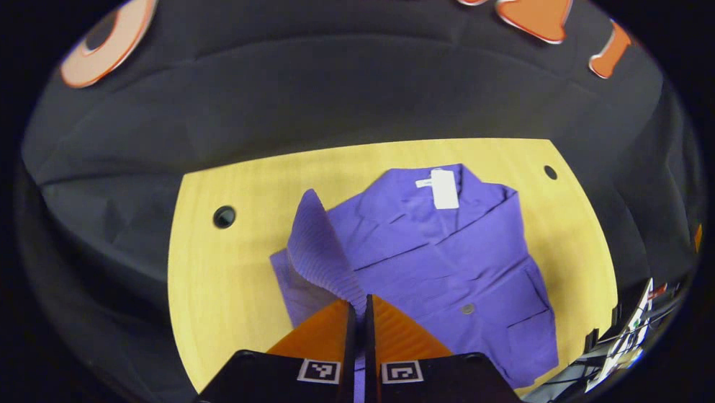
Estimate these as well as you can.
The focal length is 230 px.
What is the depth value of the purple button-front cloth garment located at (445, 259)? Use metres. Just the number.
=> 0.38
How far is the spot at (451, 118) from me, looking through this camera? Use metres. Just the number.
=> 0.47
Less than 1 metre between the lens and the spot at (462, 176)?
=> Yes
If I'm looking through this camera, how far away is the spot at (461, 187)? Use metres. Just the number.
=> 0.47
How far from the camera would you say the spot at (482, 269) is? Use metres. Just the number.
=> 0.37
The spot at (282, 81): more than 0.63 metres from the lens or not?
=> No
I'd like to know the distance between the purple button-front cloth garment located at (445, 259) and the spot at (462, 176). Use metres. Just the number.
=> 0.22
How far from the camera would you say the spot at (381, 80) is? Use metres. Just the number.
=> 0.33
